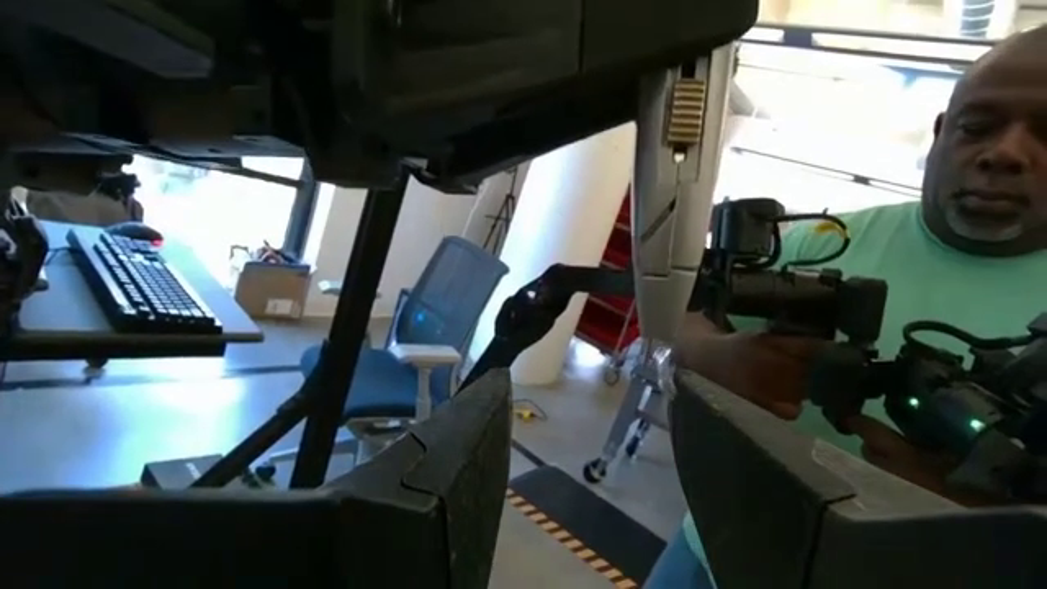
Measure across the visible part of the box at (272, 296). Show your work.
Real size ≈ 34.3 cm
Opposite edges: (272, 264), (272, 318)
Size in the image = 318 - 264 = 54 px
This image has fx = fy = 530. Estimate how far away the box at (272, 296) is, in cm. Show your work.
Distance = focal length * real size / size in the image = 530 * 34.3 / 54 = 336.6 cm
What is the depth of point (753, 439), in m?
0.070
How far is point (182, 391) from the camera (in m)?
2.260
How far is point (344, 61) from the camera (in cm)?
9.6
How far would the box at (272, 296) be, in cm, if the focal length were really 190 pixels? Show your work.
Distance = focal length * real size / size in the image = 190 * 34.3 / 54 = 120.7 cm
